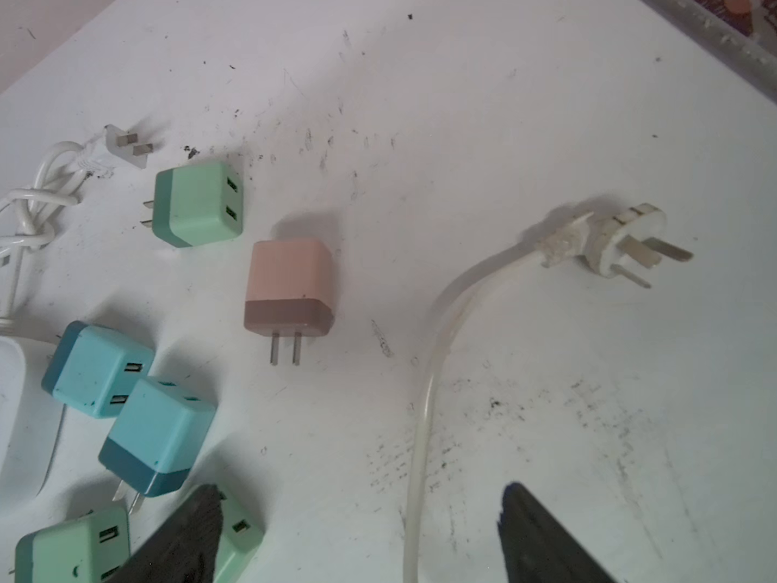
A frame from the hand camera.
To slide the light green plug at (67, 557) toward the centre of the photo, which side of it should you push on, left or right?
left
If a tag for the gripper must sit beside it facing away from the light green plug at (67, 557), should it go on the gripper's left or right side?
right
